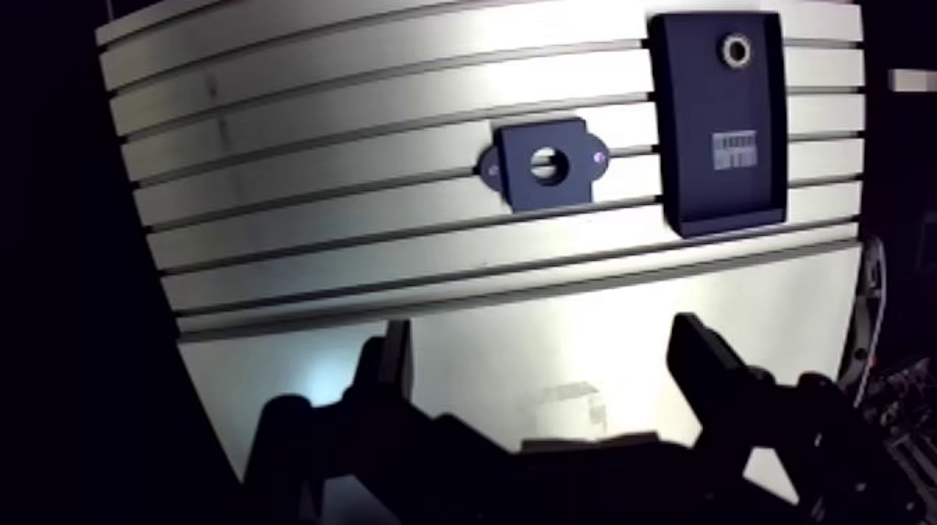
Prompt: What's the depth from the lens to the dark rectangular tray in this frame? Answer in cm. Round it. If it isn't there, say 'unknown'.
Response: 48 cm

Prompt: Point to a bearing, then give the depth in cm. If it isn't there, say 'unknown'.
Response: (735, 49), 42 cm

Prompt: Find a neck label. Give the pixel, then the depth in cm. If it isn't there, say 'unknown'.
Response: unknown

